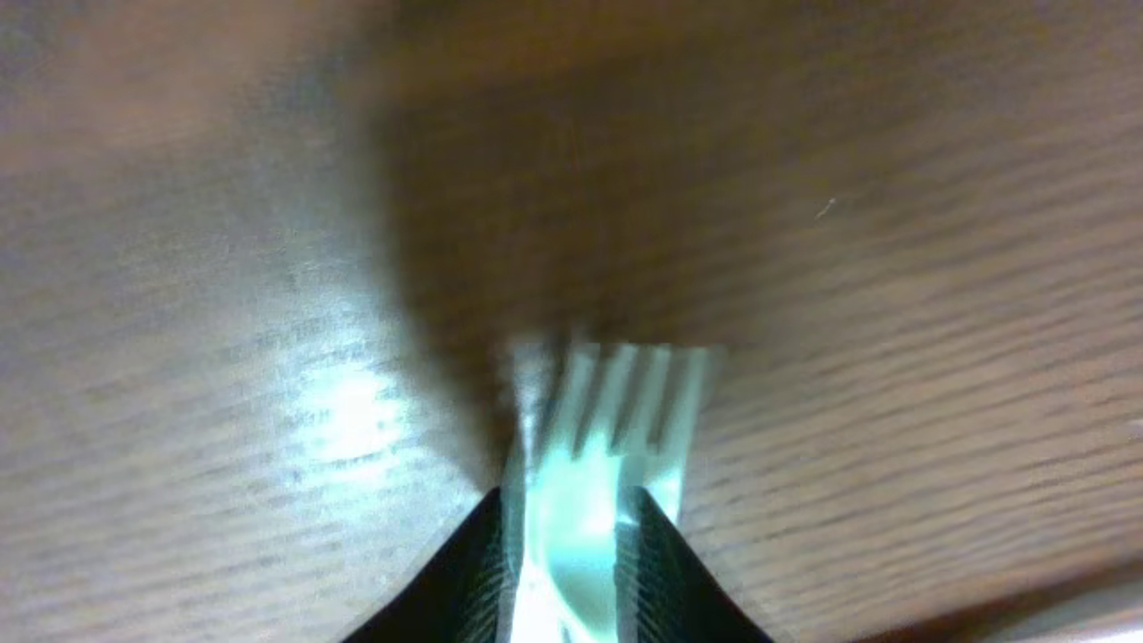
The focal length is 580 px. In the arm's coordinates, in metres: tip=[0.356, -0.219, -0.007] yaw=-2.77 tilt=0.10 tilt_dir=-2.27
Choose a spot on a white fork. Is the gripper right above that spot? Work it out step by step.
White fork: at (629, 393)
Going straight down, the gripper lands at: (563, 516)
Gap right in the picture ~ 0.010 m
Gap up in the picture ~ 0.024 m
Picture right, in the arm's axes = (cos(yaw), sin(yaw)) = (cos(-2.77), sin(-2.77)) = (-0.932, -0.363)
Picture up, in the arm's axes = (-sin(yaw), cos(yaw)) = (0.363, -0.932)
Move = gap right * picture right + gap up * picture up = 0.010 * (-0.932, -0.363) + 0.024 * (0.363, -0.932) = (-0.001, -0.026) m
Target = tip + move = (0.356, -0.219) + (-0.001, -0.026) = (0.355, -0.245) m
Length of the move = sqrt((-0.001)**2 + (-0.026)**2) = 0.026 m
Lined up (within 0.02 m)? 0.026 >= 0.02, so no
